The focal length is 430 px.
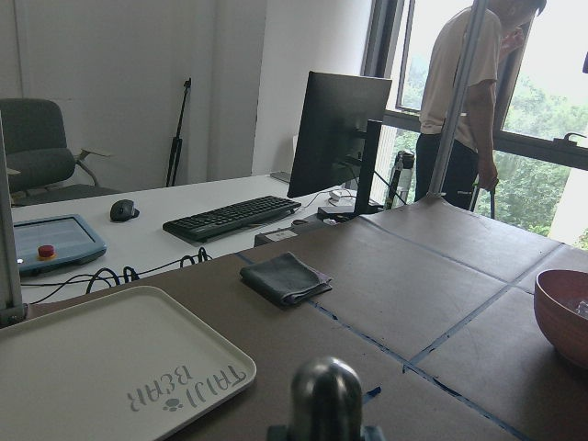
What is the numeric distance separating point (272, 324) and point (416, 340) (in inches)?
8.60

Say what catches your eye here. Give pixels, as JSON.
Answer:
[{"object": "window", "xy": [535, 101]}]

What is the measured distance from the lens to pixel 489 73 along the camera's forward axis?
1688mm

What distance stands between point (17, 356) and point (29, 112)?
204.0 centimetres

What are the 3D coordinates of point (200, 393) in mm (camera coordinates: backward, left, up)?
(-491, 108, -196)

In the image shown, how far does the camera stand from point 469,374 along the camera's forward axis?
1.920ft

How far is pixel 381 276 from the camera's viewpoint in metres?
0.830

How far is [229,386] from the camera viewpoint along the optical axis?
1.665ft

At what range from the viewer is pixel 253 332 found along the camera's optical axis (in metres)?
0.615

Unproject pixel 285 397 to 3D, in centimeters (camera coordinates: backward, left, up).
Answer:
(-50.4, 1.1, -20.6)

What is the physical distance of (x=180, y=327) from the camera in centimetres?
60.1

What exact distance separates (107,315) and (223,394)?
8.94 inches

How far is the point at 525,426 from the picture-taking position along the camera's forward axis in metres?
0.505

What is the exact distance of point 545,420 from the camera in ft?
1.703

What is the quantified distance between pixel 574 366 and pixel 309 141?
73.4 cm

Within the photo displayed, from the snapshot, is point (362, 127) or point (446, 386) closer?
point (446, 386)

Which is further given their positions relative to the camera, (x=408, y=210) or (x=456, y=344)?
(x=408, y=210)

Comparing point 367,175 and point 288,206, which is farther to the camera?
point 288,206
